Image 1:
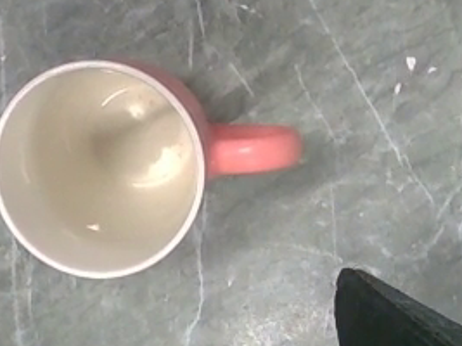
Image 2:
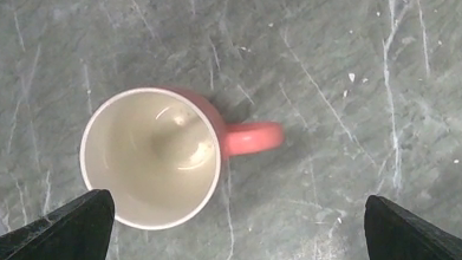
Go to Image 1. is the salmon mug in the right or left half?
left
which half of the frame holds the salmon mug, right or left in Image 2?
left
